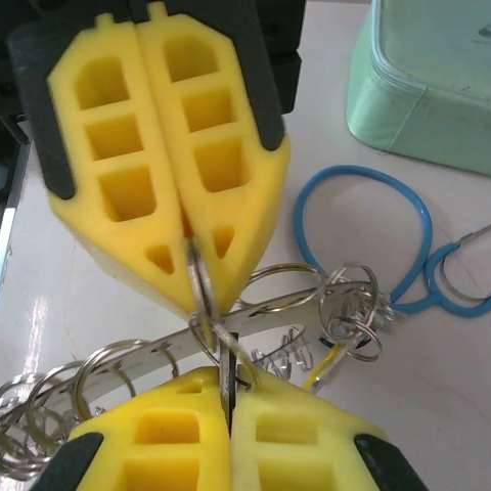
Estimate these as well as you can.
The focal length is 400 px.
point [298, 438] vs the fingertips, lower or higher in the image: lower
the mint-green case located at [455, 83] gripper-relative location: right 0.214 m, up 0.040 m and forward 0.336 m
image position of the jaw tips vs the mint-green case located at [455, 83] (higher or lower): lower
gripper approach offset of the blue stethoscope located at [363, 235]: 0.278 m
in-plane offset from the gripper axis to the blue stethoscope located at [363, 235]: right 0.130 m and down 0.091 m
